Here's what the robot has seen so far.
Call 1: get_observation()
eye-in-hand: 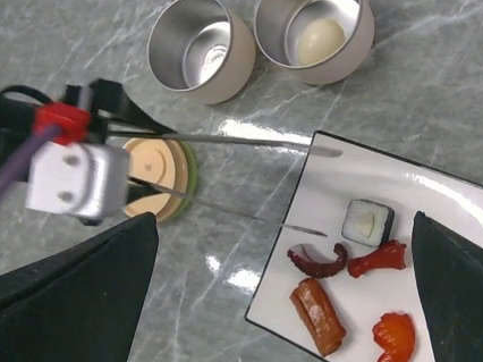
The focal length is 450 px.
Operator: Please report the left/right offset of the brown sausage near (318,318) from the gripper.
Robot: Right: 0.025 metres.
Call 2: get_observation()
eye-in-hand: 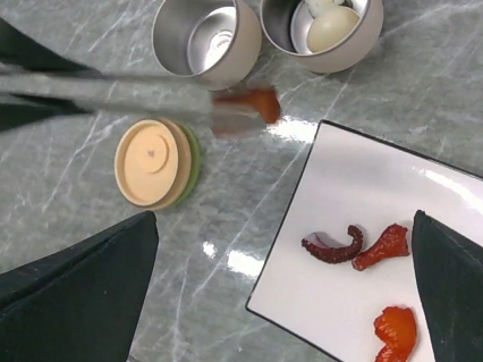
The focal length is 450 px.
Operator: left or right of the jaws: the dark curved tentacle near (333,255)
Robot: Right.
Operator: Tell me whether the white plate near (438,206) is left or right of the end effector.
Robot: Right.
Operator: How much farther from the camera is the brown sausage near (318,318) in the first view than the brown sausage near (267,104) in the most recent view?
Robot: 0.120 metres.
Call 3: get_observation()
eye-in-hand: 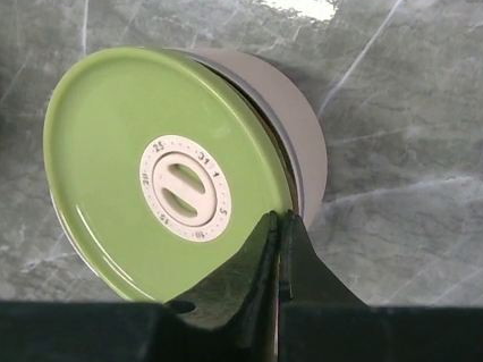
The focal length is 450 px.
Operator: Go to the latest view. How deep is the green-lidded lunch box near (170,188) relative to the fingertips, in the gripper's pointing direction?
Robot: 0.020 metres.
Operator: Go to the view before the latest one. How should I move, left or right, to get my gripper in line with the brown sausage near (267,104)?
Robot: Left.
